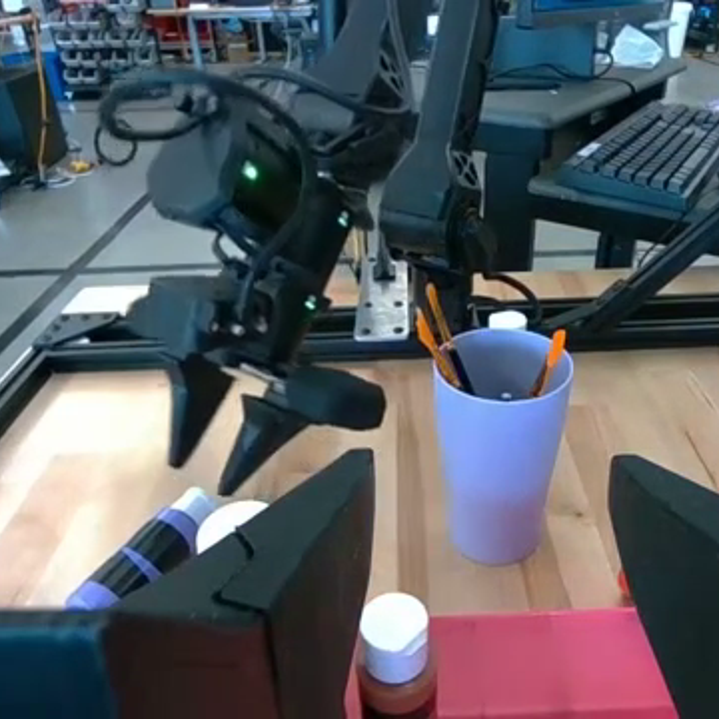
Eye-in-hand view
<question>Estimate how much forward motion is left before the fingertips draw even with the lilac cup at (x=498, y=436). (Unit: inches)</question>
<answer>~8.3 inches</answer>
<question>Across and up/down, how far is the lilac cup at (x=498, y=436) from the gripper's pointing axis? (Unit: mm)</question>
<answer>22 millimetres to the right; 95 millimetres down</answer>
